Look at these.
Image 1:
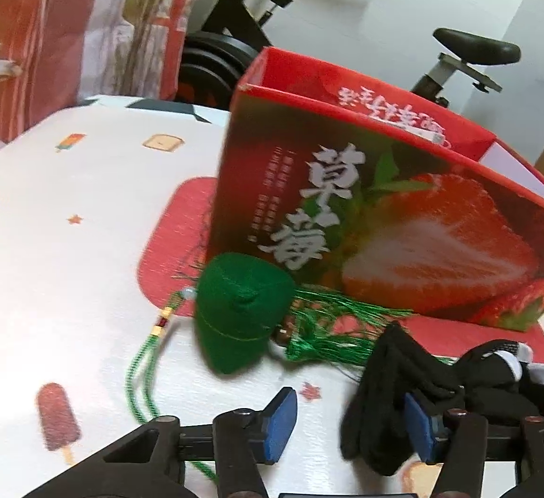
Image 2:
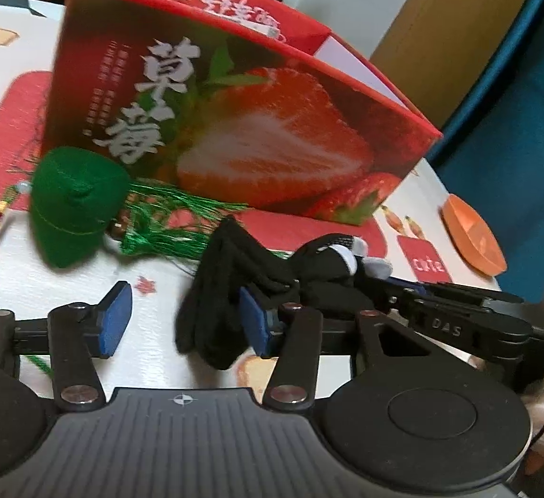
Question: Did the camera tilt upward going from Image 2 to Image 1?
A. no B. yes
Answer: B

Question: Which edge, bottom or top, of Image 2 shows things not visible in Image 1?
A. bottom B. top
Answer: A

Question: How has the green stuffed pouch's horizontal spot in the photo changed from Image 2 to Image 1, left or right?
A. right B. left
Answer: A

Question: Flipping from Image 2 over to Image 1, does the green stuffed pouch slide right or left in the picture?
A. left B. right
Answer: B

